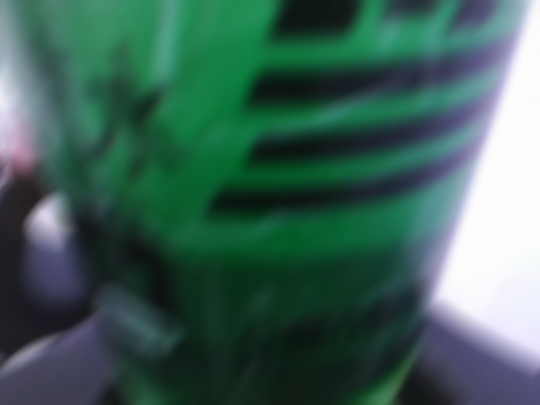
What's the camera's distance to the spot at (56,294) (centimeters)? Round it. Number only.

38

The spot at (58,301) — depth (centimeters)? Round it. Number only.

38

